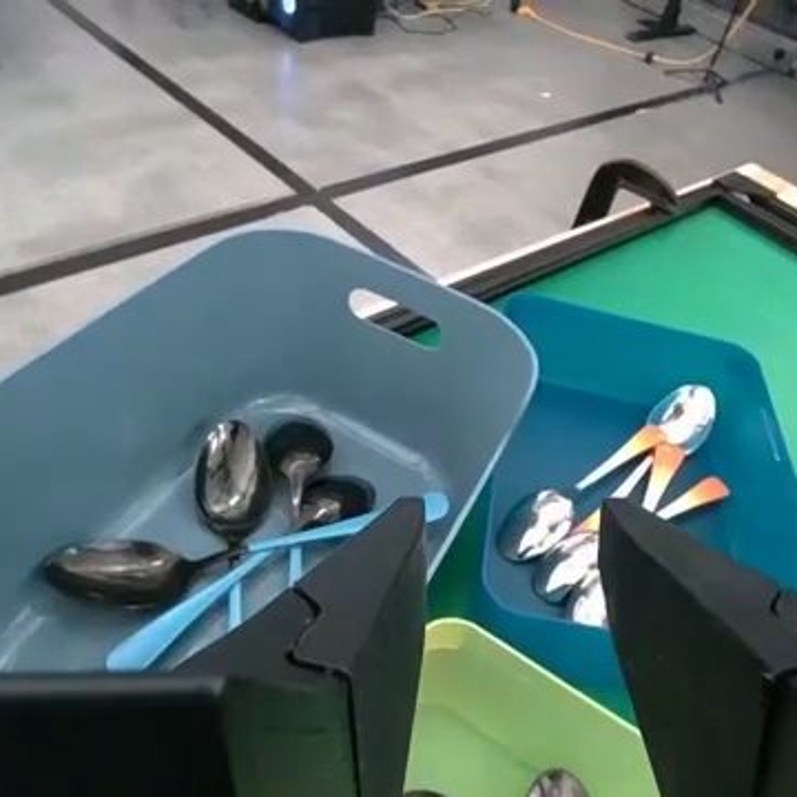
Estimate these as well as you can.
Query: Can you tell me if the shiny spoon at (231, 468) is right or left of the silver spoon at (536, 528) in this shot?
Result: left
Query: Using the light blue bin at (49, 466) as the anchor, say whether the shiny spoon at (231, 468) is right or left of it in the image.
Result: right
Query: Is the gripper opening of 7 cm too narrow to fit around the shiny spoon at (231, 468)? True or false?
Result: False.
